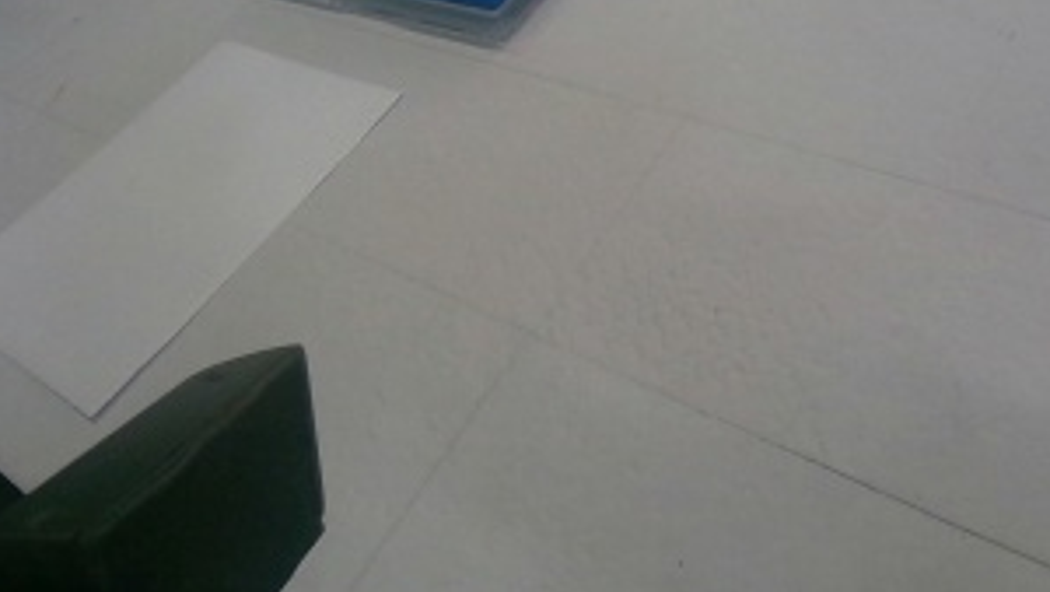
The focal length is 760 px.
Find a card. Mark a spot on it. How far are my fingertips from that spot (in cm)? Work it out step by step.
Where the fingertips would meet: pixel (678, 369), depth ≈ 11.2 cm
Card: pixel (169, 222), depth ≈ 26.8 cm
Ahead = object depth − fingertip depth = 26.8 − 11.2 = 15.6 cm
Right of the fingertips ≈ -16.7 cm
Down from the fingertips ≈ -4.3 cm
Total distance = √(ahead² + right² + down²) = √(15.6² + (-16.7)² + (-4.3)²) = 23.3 cm
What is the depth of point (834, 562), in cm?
16.8
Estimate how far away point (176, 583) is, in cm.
6.5
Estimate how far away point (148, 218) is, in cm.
27.0
